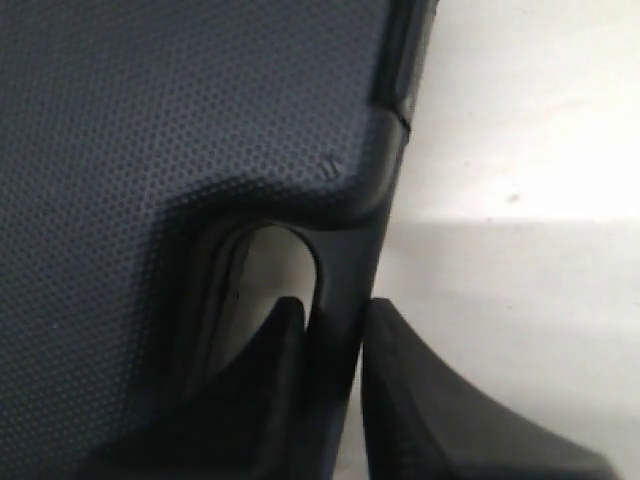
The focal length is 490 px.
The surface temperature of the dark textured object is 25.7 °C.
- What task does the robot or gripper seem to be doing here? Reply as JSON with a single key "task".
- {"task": "gripping the dark bar along the edge of a black textured object"}
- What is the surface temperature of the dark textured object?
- The surface temperature of the dark textured object is 25.7 °C.
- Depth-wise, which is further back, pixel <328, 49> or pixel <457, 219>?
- Pixel <457, 219> is more distant.
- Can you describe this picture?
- A close-up shows two dark gripper fingers at the bottom on either side of a smooth dark bar attached to a black object with a dimpled texture, against a pale surface.
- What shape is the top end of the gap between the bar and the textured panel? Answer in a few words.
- Rounded, like an arch.
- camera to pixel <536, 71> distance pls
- Roughly 0.157 metres.
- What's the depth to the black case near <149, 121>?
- It's about 0.099 metres away.
